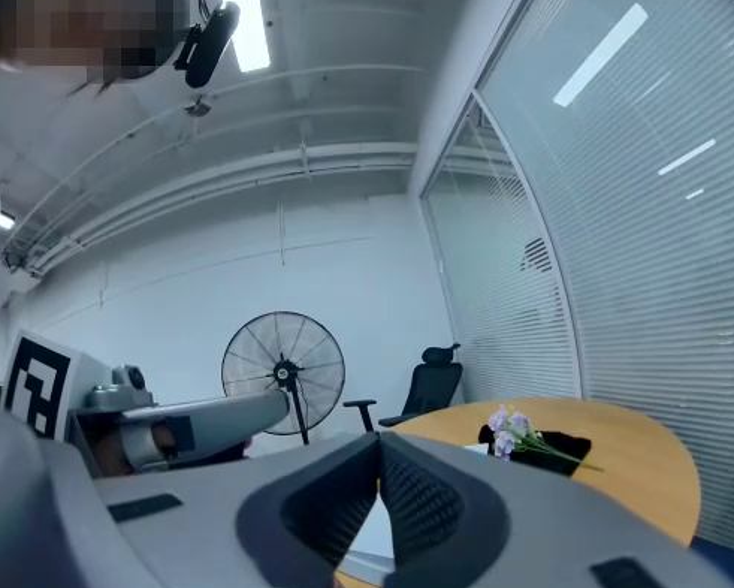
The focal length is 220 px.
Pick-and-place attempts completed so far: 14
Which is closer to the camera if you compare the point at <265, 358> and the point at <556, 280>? The point at <556, 280>.
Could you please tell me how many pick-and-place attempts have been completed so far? 14 attempts
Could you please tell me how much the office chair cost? I'm sorry, but the chair's price can't be told from this photo.
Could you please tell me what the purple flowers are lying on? The purple flowers are lying on a black cloth.
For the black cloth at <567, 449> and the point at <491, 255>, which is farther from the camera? The point at <491, 255>.
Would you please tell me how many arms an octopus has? An octopus has eight arms.
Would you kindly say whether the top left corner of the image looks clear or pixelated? Part of the top left corner looks pixelated, with blocky squares hiding the detail.
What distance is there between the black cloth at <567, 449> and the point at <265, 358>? Approx. 1.54 metres.
